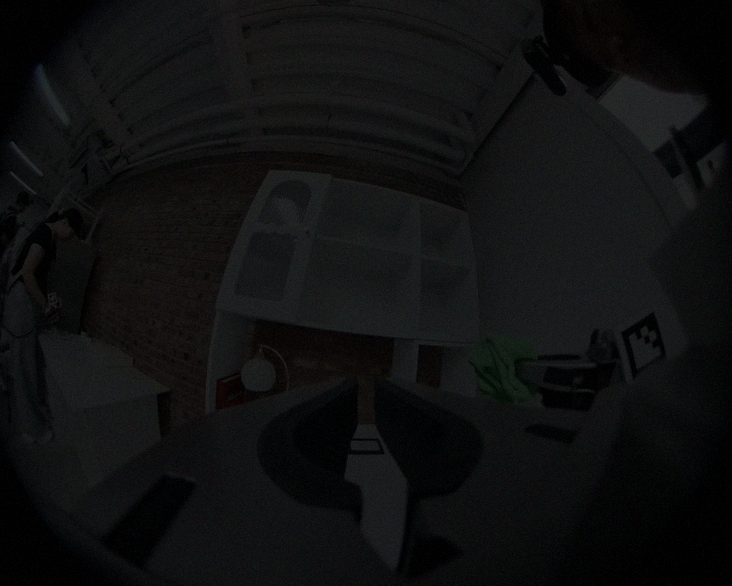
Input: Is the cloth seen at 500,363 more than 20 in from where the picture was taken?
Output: No.
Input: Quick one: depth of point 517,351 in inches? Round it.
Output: 7 in.
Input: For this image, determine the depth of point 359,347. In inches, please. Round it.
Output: 34 in.
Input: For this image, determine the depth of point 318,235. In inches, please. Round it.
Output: 26 in.
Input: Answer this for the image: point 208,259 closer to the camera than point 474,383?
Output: No.
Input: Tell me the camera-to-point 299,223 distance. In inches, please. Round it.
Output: 24 in.
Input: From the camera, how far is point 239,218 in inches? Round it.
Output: 36 in.
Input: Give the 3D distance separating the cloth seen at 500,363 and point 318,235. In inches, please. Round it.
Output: 26 in.
